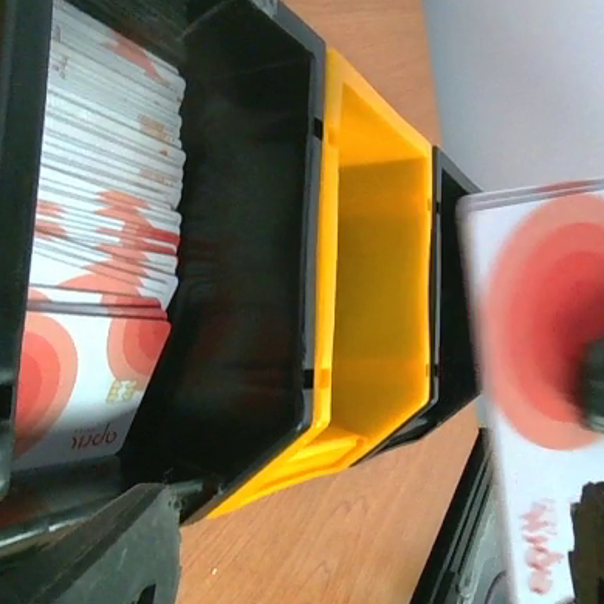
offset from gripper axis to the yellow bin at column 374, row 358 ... right: 0.2 centimeters, then down: 9.3 centimeters
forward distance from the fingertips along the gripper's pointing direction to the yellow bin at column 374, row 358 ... 20.9 centimeters
